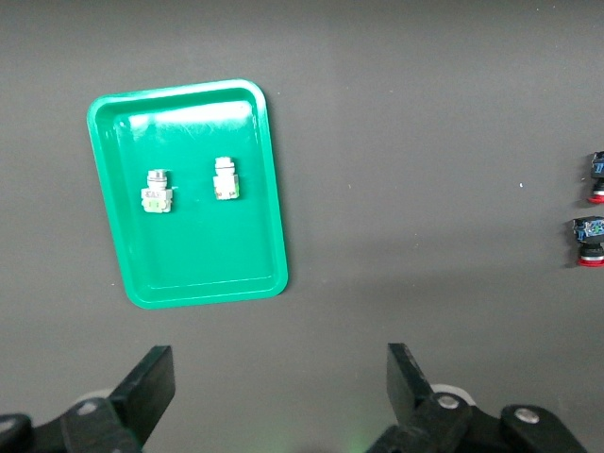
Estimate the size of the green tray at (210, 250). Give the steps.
Actual span: about 33.1 cm
Opposite edges: (174, 87), (201, 304)
Span in the image = sqrt((201 - 174)^2 + (304 - 87)^2) = 219 px
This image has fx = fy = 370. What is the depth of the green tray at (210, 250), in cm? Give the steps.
Distance = focal length * actual span / span in the image = 370 * 33.1 / 219 = 55.9 cm
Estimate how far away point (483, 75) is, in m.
0.535
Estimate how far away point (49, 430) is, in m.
0.103
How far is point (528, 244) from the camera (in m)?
0.589
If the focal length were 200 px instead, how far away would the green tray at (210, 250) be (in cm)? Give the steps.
Distance = focal length * actual span / span in the image = 200 * 33.1 / 219 = 30.2 cm
